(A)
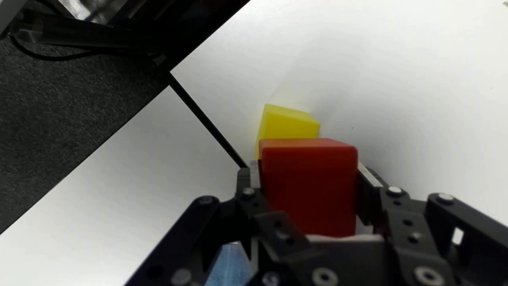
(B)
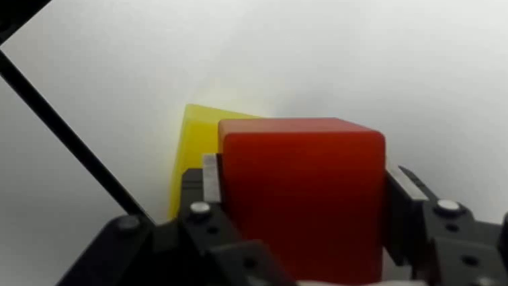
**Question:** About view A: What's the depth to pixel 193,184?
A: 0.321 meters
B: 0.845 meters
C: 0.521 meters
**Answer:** A

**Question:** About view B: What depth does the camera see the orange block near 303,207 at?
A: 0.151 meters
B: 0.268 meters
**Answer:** A

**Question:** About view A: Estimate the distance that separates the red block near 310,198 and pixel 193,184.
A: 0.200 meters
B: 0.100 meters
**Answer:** A

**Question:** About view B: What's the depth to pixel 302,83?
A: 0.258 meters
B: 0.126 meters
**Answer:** A

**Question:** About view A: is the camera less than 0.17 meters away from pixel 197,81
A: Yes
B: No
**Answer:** B

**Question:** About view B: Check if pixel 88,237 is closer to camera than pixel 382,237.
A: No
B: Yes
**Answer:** A

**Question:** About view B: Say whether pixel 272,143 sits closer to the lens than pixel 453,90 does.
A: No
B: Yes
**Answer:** B

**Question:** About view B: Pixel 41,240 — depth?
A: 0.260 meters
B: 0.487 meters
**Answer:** A

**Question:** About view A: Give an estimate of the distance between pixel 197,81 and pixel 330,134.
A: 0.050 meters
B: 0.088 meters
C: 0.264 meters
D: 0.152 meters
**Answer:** D

